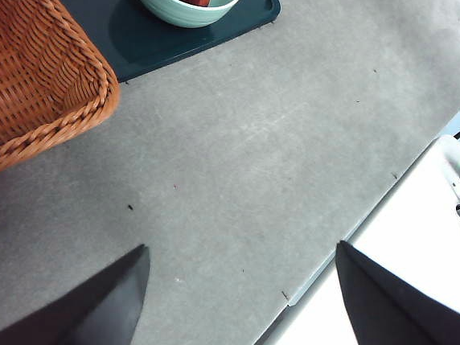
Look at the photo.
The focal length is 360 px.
Prompt: need to line up on the mint-green bowl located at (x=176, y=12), how much each way
(Unit: m) No need to be exact.
Response: Aiming the tool tip at the mint-green bowl without moving forward requires 0.06 m to the left and 0.09 m up.

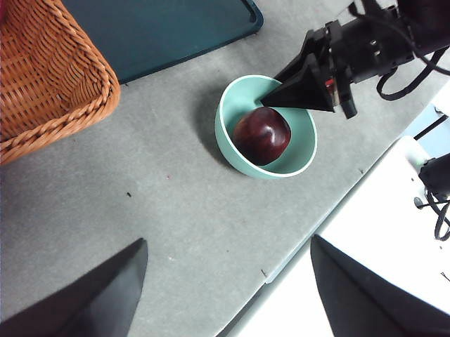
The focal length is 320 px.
Prompt: need to line up on the mint-green bowl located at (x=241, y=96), how much each way
(Unit: m) No need to be exact.
Response: Aiming the tool tip at the mint-green bowl without moving forward requires 0.01 m to the right and 0.02 m up.

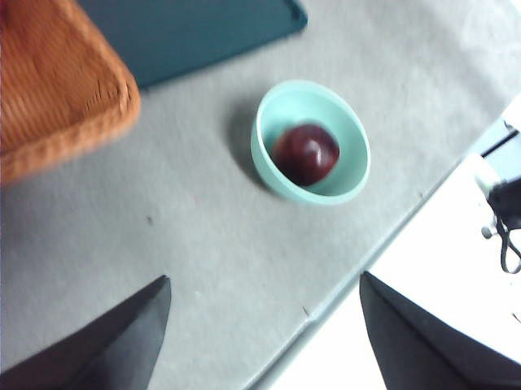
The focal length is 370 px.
Prompt: need to line up on the mint-green bowl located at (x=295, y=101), how much each way
(Unit: m) No need to be exact.
Response: Aiming the tool tip at the mint-green bowl without moving forward requires 0.03 m to the right and 0.03 m up.

